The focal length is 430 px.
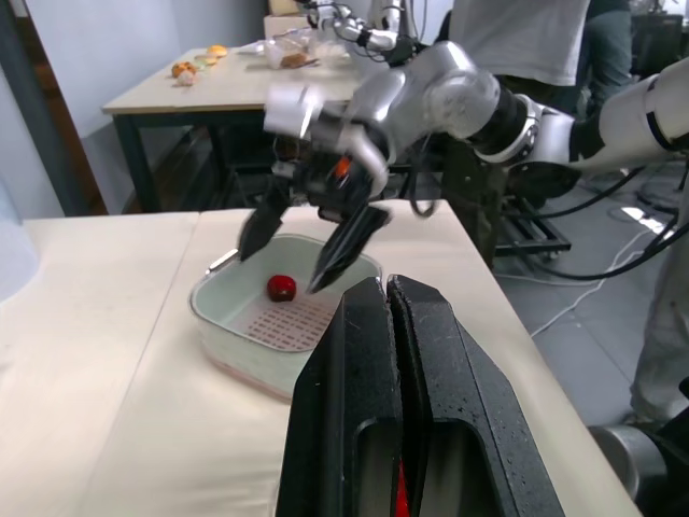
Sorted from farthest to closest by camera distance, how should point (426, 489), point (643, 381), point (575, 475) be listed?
point (643, 381) > point (575, 475) > point (426, 489)

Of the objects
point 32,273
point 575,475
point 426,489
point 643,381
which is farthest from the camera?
point 643,381

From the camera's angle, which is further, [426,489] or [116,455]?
[116,455]

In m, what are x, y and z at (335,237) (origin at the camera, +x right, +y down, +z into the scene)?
(-0.008, -0.015, 0.307)

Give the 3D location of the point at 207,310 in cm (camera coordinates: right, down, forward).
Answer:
(-12.6, 4.7, 38.5)

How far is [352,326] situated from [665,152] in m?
0.360

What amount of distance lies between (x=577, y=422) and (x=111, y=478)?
36.3cm

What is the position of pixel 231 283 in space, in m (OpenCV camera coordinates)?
(-0.111, 0.024, 0.415)

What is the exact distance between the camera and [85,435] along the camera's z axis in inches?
13.47

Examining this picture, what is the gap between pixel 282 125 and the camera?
292 millimetres

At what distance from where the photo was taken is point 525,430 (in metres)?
0.061

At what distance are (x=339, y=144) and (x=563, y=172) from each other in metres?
0.206

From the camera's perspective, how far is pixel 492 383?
65 millimetres

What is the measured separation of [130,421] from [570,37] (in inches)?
43.10

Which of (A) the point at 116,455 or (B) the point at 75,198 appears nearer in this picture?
(A) the point at 116,455

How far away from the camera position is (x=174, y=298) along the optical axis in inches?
19.20

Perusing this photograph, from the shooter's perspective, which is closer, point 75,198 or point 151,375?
point 151,375

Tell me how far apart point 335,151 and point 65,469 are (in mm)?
312

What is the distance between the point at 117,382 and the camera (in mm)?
387

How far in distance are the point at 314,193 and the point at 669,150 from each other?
0.881 ft

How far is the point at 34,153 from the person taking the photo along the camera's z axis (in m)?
1.005

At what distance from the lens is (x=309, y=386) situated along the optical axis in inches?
2.61

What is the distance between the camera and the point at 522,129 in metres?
0.354
